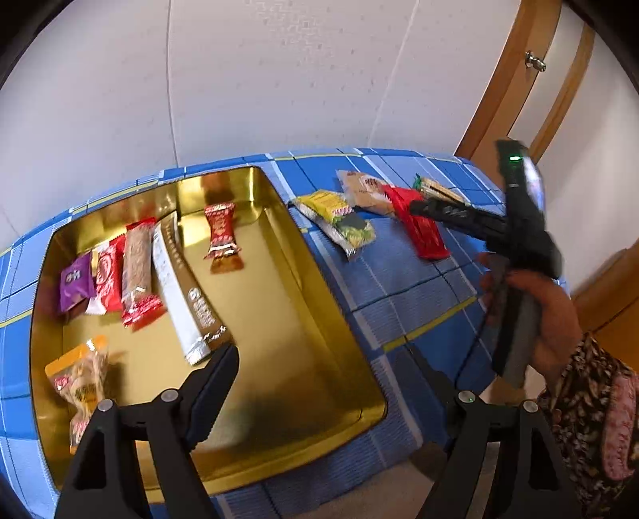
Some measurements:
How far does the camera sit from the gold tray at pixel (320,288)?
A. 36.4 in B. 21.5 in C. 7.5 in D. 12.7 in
C
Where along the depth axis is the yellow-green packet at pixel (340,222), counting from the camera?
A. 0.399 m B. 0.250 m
B
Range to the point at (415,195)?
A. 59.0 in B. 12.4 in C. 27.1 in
B
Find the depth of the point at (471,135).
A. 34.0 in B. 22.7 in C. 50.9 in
B
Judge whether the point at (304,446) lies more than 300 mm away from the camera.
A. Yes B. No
B
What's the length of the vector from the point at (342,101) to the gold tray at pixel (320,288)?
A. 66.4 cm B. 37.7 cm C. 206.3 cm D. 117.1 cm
B
